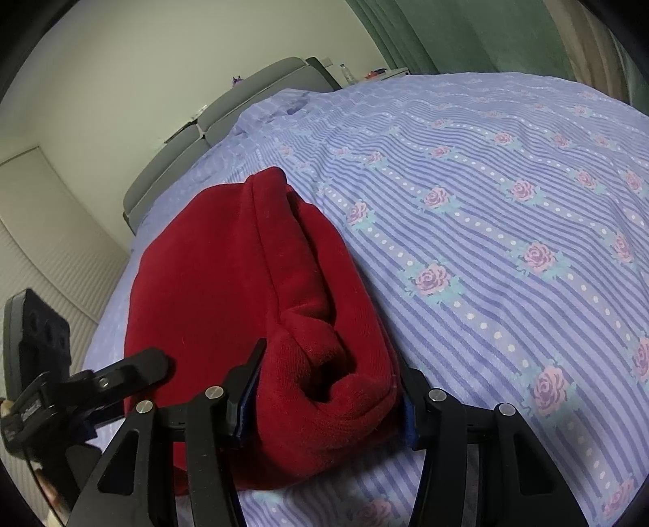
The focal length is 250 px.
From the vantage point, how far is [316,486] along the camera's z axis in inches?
3.40

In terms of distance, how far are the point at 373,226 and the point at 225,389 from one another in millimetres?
131

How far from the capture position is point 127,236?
172.3 cm

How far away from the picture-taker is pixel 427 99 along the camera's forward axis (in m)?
0.26

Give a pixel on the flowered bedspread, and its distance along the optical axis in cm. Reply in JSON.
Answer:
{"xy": [507, 211], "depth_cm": 11.1}

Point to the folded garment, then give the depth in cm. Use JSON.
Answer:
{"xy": [227, 292], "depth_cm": 13.1}

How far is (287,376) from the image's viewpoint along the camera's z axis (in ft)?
0.25

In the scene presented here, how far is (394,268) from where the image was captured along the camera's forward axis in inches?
5.31

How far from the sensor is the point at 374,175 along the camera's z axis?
19.5 cm

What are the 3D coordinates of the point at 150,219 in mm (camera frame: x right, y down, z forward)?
(-1062, -356, 1204)

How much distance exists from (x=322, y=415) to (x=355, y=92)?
0.76m

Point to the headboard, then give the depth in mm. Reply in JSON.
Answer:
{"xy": [227, 118], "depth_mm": 1292}

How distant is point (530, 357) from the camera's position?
0.07m

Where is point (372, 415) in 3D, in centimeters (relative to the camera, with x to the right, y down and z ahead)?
(1.5, 4.5, 7.4)

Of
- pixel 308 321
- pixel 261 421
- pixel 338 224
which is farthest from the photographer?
pixel 338 224

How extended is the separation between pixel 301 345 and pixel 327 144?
1.000ft

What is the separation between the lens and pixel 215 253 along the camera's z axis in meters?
0.14

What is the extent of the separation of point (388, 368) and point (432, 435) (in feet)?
0.10

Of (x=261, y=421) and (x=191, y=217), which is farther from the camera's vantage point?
(x=191, y=217)

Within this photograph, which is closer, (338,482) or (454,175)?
(338,482)
